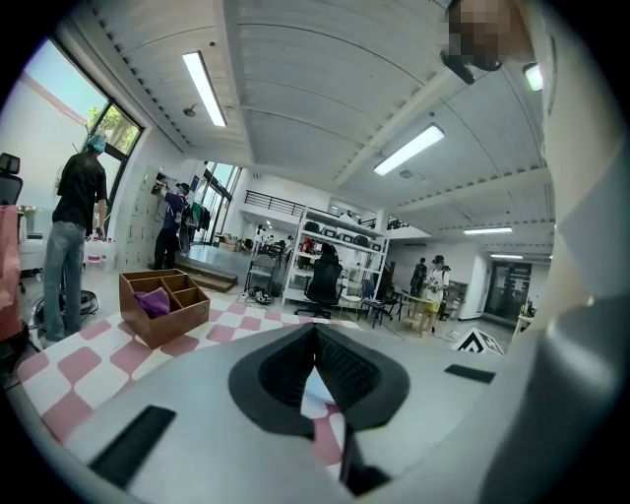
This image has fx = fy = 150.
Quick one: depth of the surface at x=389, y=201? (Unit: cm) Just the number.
364.3
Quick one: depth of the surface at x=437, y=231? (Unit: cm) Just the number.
409.7
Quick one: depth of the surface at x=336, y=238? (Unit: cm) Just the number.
309.3
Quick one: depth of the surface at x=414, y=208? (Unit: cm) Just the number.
321.0
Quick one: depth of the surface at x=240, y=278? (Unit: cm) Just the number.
338.7
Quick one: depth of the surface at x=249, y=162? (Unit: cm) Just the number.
283.9
